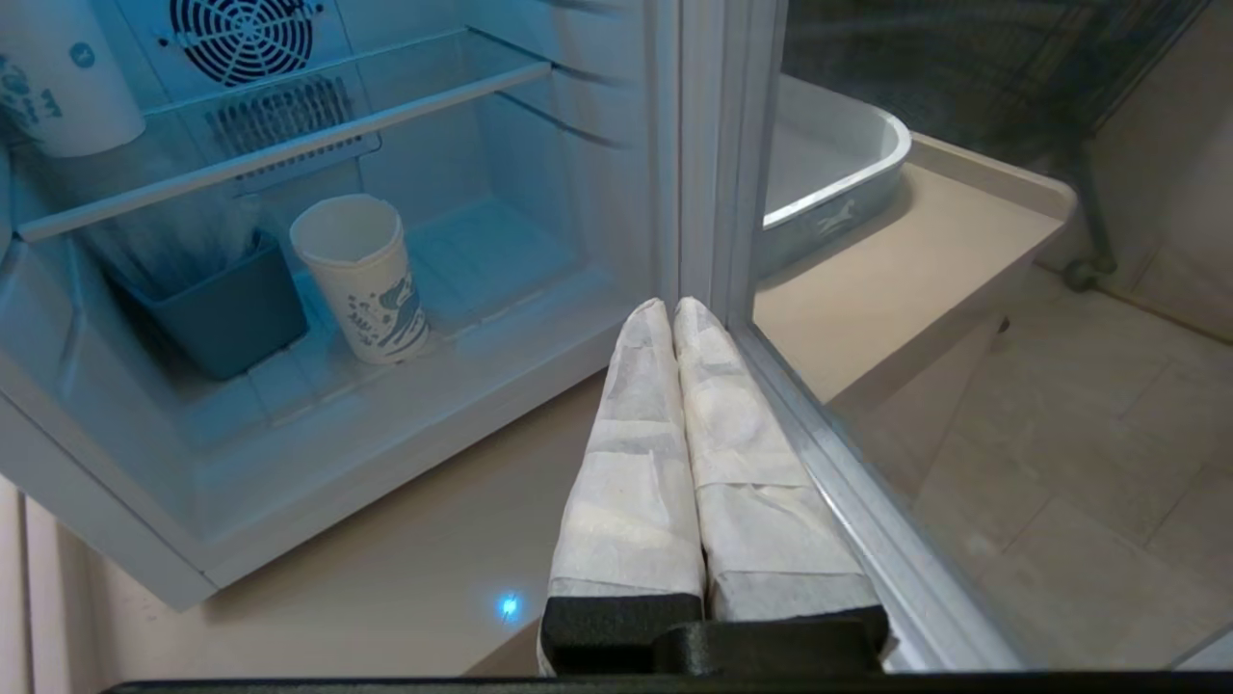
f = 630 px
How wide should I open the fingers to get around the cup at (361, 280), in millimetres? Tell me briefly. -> The cup at (361, 280) has a width of 55 millimetres.
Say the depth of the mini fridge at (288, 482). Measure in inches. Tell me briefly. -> The estimated depth of the mini fridge at (288, 482) from the camera is 15 inches.
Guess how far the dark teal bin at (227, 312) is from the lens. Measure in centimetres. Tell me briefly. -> Measured from the camera, the dark teal bin at (227, 312) is 42 centimetres away.
